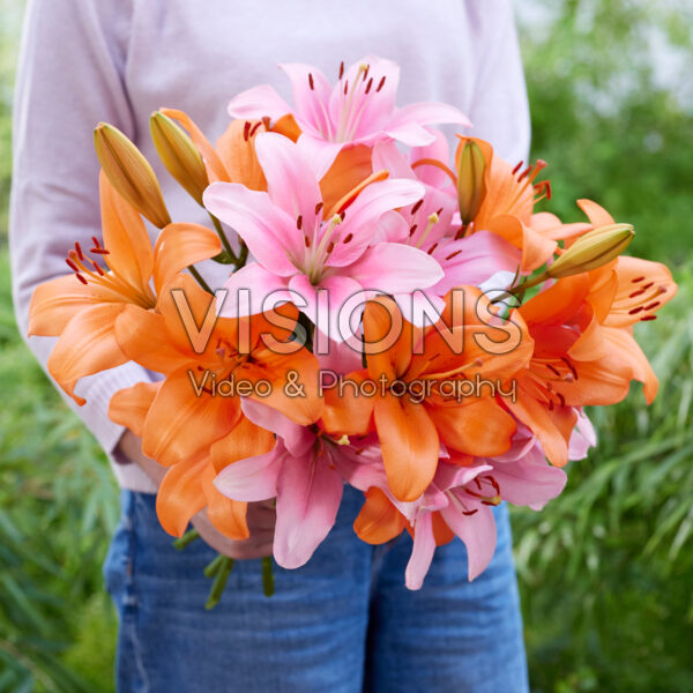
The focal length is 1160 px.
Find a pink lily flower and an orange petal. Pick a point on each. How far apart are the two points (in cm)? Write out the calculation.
Pink lily flower: at (347, 109), depth: about 81.9 cm
Orange petal: at (125, 239), depth: about 76.6 cm
Difference across the image: about 17.5 cm
Depth difference = 81.9 - 76.6 = 5.3 cm
Total distance = sqrt(difference across the image^2 + depth difference^2) = sqrt(17.5^2 + 5.3^2) = 18.3 cm
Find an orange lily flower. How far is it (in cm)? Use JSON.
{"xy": [110, 288], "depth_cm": 77.1}
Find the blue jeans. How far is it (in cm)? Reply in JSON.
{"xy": [312, 618], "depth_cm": 98.1}
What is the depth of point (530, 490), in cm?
78.5
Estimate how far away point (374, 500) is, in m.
0.760
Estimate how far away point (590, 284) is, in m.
0.759
